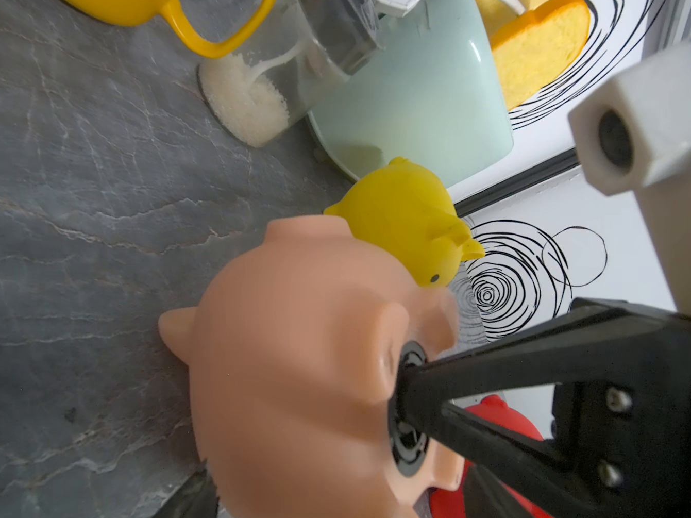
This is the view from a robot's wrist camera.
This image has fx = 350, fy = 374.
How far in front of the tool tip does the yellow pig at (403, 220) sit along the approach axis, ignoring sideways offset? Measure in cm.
Approximately 19.2 centimetres
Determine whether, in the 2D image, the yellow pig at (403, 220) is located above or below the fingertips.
Above
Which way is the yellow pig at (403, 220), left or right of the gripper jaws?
Right
